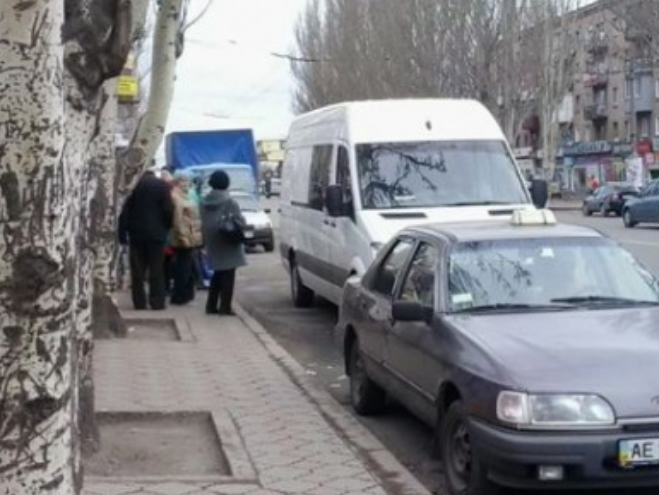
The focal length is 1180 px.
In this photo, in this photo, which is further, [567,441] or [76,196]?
[567,441]

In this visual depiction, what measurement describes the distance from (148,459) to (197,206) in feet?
33.0

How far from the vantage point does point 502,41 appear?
42677 mm

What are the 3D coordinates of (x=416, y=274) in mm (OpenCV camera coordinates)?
(598, 188, 8053)

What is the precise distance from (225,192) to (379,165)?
2.44m

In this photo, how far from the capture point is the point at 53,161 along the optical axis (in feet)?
9.03

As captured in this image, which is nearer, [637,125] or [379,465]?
[379,465]

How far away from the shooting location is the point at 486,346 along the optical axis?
21.2ft

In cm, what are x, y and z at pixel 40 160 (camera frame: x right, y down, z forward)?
(-66, -20, 272)

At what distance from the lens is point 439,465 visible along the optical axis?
7.48 meters

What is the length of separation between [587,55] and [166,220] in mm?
63548

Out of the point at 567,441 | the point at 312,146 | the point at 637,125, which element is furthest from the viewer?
the point at 637,125

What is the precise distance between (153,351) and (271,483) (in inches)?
204

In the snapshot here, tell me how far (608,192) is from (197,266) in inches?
1315

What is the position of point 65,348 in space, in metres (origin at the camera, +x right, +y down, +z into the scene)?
(-0.64, 0.24, 2.87)

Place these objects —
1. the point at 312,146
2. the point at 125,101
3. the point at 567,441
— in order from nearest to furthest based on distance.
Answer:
the point at 567,441 < the point at 312,146 < the point at 125,101

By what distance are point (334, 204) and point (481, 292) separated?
17.5 feet

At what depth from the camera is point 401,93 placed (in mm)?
47408

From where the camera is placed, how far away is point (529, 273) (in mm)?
7484

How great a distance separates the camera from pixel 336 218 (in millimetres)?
12920

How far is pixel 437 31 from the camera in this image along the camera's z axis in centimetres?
4349

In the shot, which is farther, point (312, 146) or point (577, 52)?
point (577, 52)

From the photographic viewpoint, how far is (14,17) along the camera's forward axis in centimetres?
267
